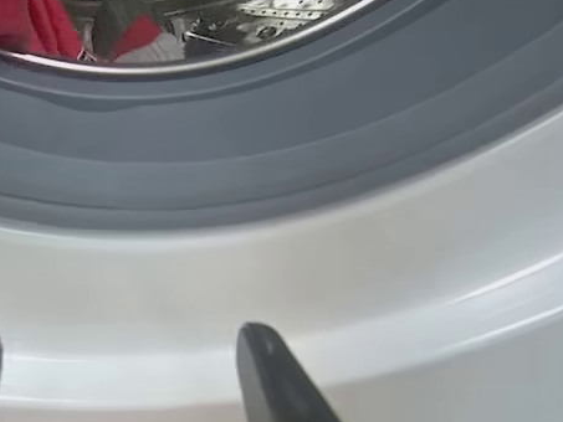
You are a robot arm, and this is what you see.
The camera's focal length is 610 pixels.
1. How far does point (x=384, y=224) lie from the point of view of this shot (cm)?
23.3 cm.
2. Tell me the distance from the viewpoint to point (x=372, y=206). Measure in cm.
22.6 cm.
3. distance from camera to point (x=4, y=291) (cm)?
21.0 cm.
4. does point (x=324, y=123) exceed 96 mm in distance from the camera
Yes.
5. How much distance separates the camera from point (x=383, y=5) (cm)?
24.9 cm.
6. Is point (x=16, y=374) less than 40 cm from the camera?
Yes.
